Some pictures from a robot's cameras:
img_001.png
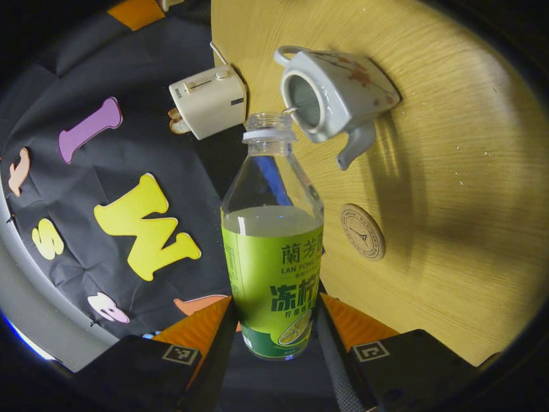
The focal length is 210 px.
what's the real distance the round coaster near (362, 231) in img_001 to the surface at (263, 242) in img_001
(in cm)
22.9
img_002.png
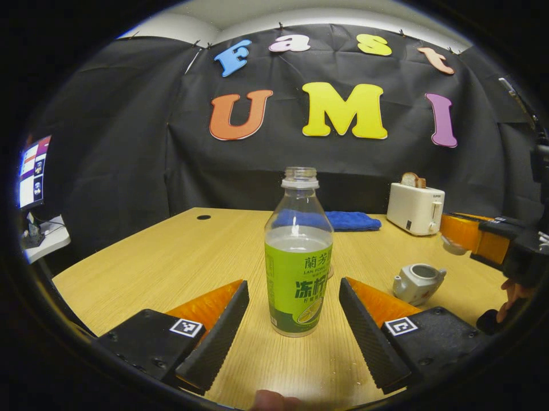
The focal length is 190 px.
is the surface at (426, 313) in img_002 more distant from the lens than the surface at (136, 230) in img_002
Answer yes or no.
No.
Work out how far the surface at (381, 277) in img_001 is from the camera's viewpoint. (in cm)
28.2
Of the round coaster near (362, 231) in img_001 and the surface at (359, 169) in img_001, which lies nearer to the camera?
surface at (359, 169) in img_001
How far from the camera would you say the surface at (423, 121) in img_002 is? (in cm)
51.4
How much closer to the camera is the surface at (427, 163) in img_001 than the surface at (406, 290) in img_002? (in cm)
4.2
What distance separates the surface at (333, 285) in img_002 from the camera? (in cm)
25.3
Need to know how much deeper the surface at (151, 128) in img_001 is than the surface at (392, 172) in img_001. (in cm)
37.5
